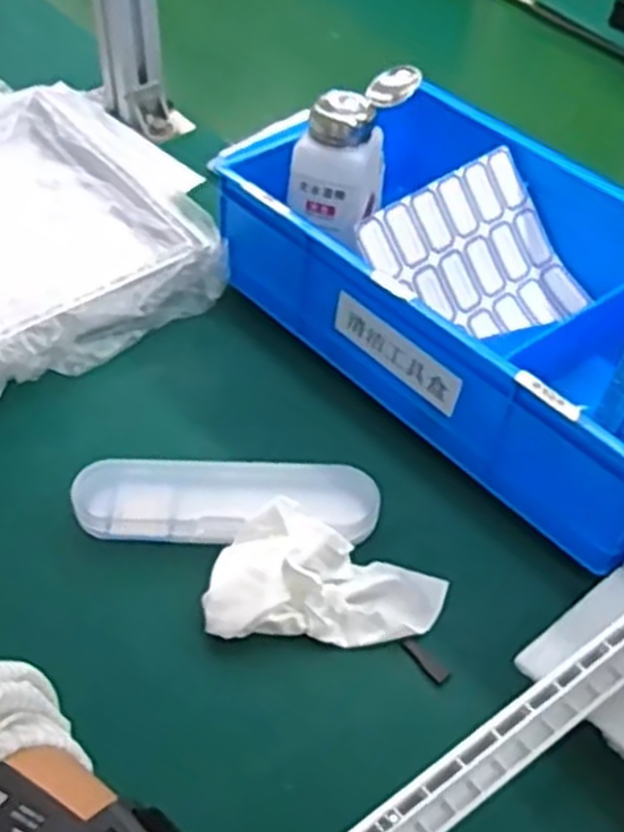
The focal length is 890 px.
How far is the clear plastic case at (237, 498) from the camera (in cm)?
52.4
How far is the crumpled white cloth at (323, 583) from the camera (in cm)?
48.6
